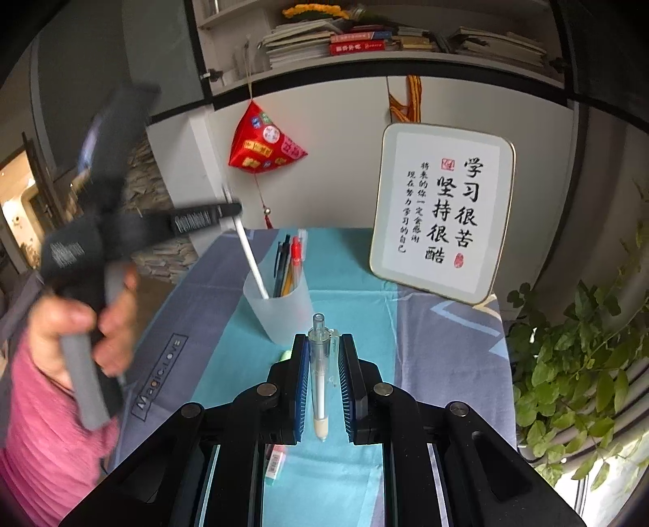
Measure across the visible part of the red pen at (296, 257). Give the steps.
True size ≈ 5.6 cm
Opposite edges: (296, 236), (296, 288)
Size in the image = 288 - 236 = 52 px
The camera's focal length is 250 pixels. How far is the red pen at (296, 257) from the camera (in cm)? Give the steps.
Distance = focal length × true size / size in the image = 250 × 5.6 / 52 = 26.9 cm
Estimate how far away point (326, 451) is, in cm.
21.3
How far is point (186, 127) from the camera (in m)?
0.560
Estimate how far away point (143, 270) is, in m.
1.435
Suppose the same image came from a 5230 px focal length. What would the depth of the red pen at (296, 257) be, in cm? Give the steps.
Distance = focal length × true size / size in the image = 5230 × 5.6 / 52 = 563.2 cm
